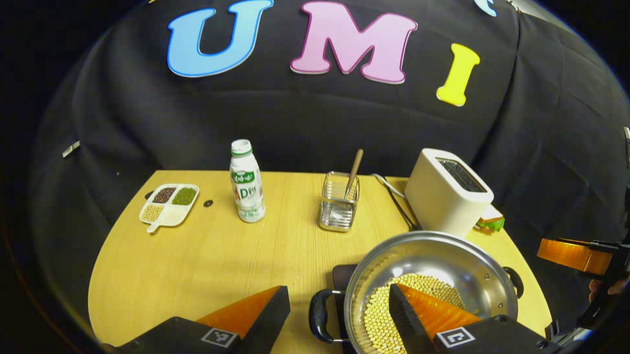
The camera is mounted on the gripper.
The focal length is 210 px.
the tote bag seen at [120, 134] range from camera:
No tote bag in view
farther item, the surface at [250, 106] vs the surface at [275, 166]:
The surface at [275, 166]
steel pot visible:
Yes
the surface at [461, 58] depth (from camera):
46 centimeters
the milk bottle observed depth:
39 centimeters
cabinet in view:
No
can see the wooden table:
Yes
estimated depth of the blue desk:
Not found
